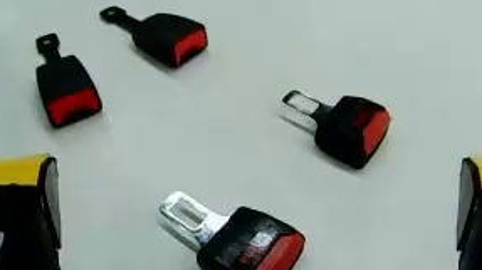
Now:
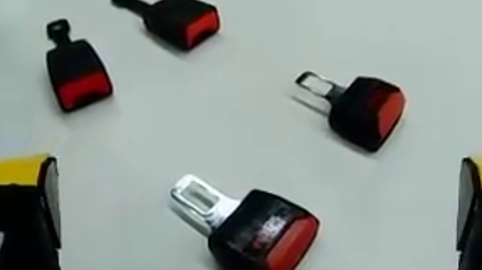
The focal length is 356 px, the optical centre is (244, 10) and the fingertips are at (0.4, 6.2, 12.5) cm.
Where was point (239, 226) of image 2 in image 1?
[227, 242]
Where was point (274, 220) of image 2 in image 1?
[261, 236]
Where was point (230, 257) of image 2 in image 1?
out of view
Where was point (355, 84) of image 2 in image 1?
[341, 103]
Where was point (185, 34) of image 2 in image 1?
[173, 52]
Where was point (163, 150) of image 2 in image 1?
[153, 166]
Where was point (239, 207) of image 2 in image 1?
[227, 223]
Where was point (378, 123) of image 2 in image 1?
[364, 141]
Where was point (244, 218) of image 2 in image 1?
[231, 234]
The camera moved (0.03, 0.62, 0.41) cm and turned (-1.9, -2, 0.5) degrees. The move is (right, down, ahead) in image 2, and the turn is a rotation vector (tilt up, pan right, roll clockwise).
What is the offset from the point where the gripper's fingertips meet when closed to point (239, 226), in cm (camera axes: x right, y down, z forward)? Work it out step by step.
In image 1: (227, 242)
Lens distortion: too large to triangulate
Depth by eye ≈ 16.3 cm
Right of the camera ≈ -0.3 cm
Down from the camera ≈ 11.5 cm
From the fingertips = (right, down, depth) − fingertips = (-0.3, 11.5, 16.3) − (0.4, 6.2, 12.5) = (-0.7, 5.3, 3.8) cm
Would the fingertips close on that exact spot? no
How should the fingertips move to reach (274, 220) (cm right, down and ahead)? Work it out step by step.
In image 1: (261, 236)
Lens distortion: too large to triangulate
Depth by eye ≈ 16.5 cm
Right of the camera ≈ 1.6 cm
Down from the camera ≈ 11.2 cm
From the fingertips = (right, down, depth) − fingertips = (1.6, 11.2, 16.5) − (0.4, 6.2, 12.5) = (1.2, 5.0, 4.0) cm
Would the fingertips close on that exact spot? no
